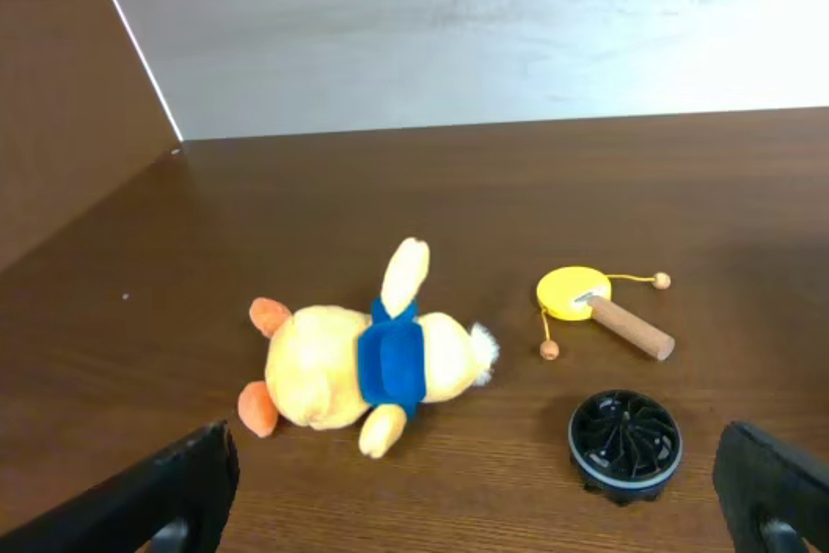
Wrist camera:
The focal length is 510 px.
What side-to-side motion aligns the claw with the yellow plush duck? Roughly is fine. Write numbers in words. four centimetres to the left
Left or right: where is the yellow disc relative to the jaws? right
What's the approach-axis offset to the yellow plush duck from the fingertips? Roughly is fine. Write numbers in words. fourteen centimetres
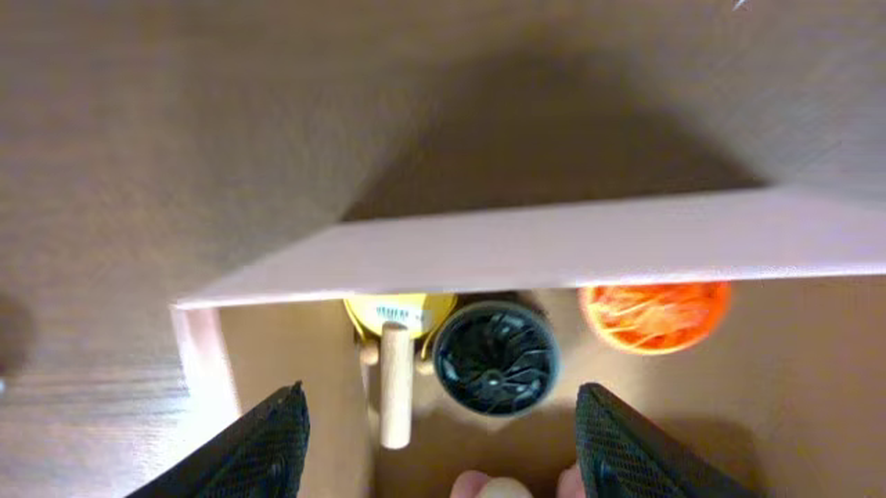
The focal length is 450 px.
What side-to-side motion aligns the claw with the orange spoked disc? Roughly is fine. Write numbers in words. eight centimetres to the right
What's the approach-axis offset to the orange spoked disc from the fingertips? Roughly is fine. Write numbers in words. seven centimetres
